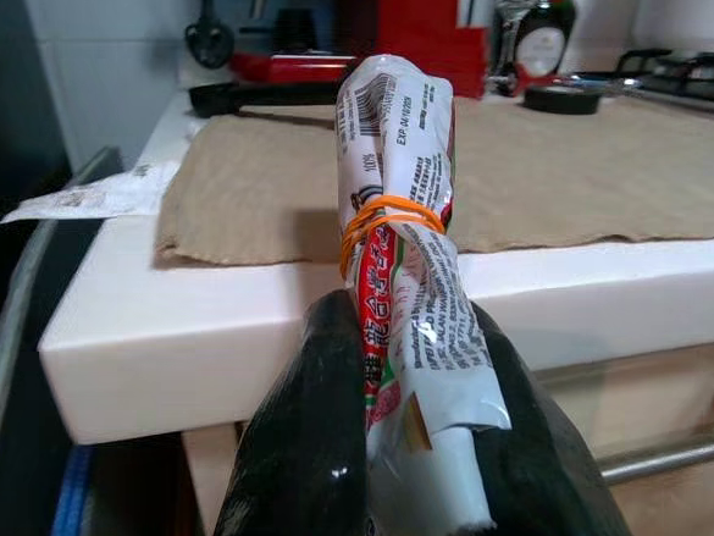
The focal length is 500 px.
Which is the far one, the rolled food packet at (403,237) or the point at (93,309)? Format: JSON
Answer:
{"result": "point at (93,309)"}
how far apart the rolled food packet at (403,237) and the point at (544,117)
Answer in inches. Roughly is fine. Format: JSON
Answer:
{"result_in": 16}
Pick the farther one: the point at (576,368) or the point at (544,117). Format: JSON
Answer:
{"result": "point at (544,117)"}
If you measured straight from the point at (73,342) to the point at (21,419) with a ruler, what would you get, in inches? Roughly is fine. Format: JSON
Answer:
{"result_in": 5}
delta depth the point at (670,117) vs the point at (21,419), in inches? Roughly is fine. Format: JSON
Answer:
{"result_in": 9}
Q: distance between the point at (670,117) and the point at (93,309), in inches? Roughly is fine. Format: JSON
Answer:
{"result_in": 20}
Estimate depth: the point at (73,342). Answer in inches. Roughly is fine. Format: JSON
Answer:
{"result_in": 5}
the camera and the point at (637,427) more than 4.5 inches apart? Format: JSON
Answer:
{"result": true}
